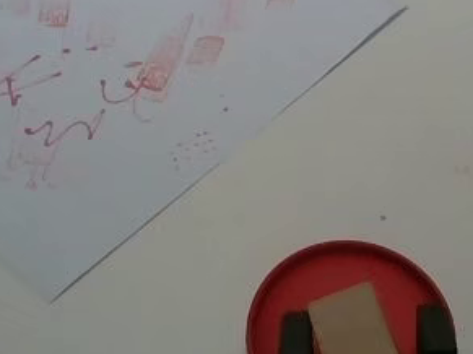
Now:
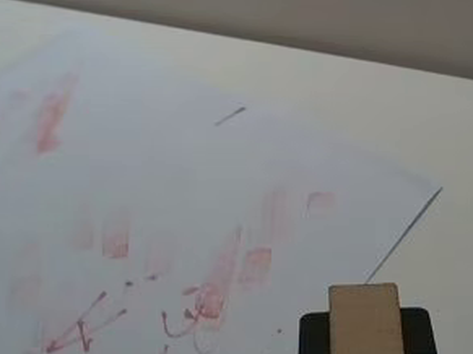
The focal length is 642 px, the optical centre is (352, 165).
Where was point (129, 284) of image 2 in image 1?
[66, 51]
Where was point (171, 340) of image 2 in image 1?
[109, 105]
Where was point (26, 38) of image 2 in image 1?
out of view
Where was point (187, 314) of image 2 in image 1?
[128, 84]
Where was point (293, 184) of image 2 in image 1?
out of view
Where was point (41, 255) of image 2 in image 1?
out of view
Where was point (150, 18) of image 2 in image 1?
out of view
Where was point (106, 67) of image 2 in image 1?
out of view
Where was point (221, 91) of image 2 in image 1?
out of view
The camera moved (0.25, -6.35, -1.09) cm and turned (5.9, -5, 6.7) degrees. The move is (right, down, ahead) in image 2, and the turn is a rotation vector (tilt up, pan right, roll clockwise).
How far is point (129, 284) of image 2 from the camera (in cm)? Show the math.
In image 1: (66, 51)
Lens distortion: small
Without the rotation = (66, 51) rotated by (-5.9, 5, -6.7) degrees = (126, 150)
Shift in y = 150 - 284 = -134 px
Pixels from centre = 150 - 165 = -15 px
Depth = (focal length × move down - pixels from centre × move ahead) / shift = (642 × (-6.35) - (-15) × (-1.09)) / (-134) = (-4076.7 - 16.35) / (-134) = -4093.05 / (-134) = 30.5 cm
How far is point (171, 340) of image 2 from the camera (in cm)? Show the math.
In image 1: (109, 105)
Lens distortion: small
Without the rotation = (109, 105) rotated by (-5.9, 5, -6.7) degrees = (170, 197)
Shift in y = 197 - 340 = -143 px
Pixels from centre = 197 - 165 = 32 px
Depth = (focal length × move down - pixels from centre × move ahead) / shift = (642 × (-6.35) - 32 × (-1.09)) / (-143) = (-4076.7 - (-34.88)) / (-143) = -4041.82 / (-143) = 28.3 cm
